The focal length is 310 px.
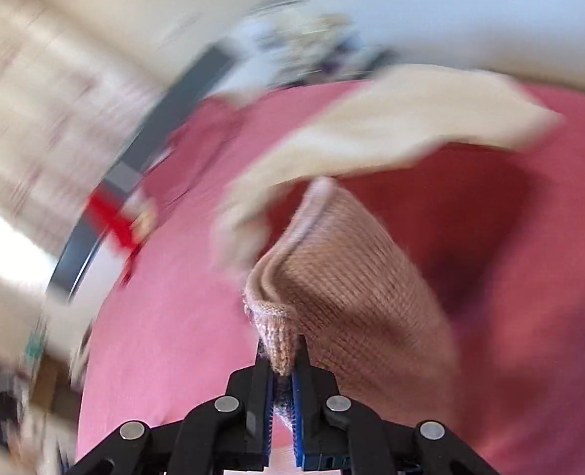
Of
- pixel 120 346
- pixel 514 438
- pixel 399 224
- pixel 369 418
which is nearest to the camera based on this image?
pixel 369 418

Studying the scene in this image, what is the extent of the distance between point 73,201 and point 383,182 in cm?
177.3

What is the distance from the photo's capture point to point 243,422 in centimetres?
7.2

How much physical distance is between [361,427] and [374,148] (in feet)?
1.445

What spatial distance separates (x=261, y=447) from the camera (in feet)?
0.209

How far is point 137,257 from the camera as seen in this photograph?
1.533 metres

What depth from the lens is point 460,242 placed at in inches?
10.71

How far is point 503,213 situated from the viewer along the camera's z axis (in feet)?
0.849

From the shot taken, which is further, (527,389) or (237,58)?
(237,58)

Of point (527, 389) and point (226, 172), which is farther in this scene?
point (226, 172)

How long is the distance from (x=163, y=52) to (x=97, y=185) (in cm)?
86.7

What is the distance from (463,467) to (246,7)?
2.011m

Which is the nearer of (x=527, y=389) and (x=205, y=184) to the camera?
(x=527, y=389)

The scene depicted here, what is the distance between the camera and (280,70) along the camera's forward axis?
5.062 ft

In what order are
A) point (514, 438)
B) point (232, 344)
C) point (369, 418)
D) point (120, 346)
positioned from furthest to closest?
point (120, 346) → point (232, 344) → point (514, 438) → point (369, 418)

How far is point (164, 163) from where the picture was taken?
4.847 feet

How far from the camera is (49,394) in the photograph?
1.447 m

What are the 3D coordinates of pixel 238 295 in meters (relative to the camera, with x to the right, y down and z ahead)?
(-0.108, 0.114, 0.591)

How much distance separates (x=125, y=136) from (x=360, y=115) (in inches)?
56.66

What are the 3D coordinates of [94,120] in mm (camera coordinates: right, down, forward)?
(-1087, -679, 1348)

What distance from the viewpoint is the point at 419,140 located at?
39.6 cm

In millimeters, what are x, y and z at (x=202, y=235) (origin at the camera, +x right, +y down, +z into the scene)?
(-287, -8, 939)

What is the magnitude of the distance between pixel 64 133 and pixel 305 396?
6.182 feet
